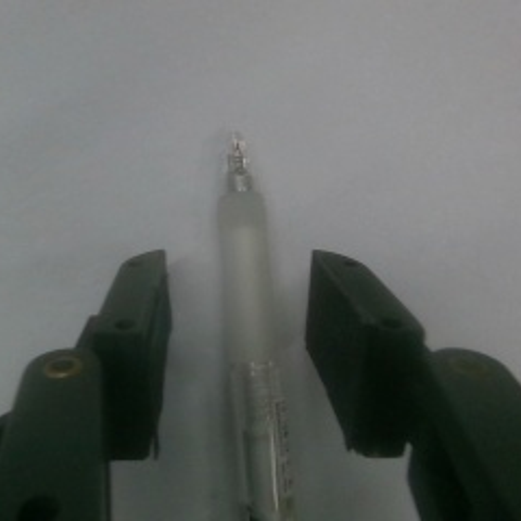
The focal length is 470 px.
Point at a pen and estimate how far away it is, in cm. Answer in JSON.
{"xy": [259, 404], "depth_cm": 10.8}
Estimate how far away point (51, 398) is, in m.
0.061
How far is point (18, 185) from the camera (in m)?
0.118
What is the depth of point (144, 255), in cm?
11.4
